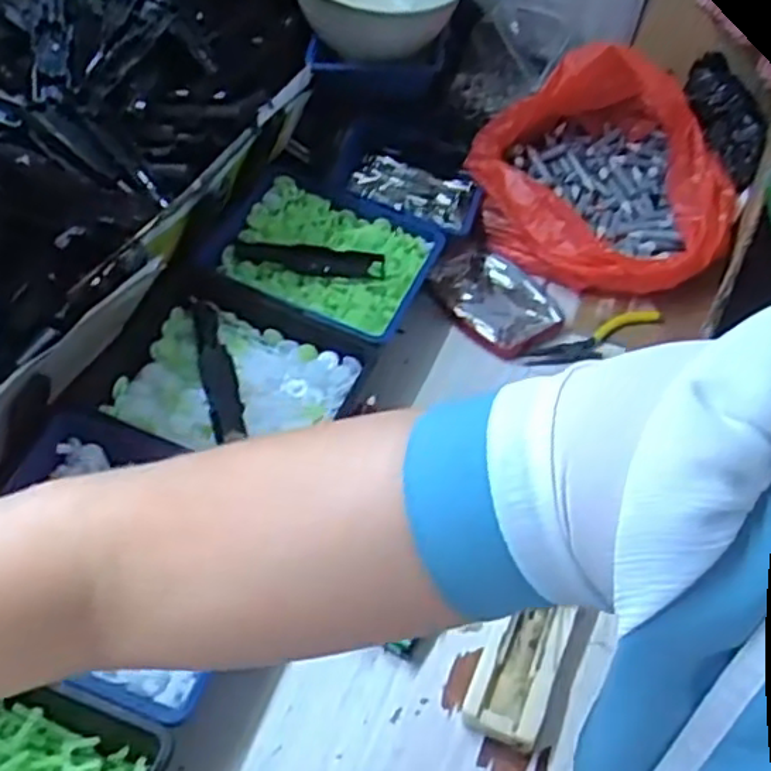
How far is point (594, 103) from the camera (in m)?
0.659
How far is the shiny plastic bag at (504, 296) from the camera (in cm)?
70.5
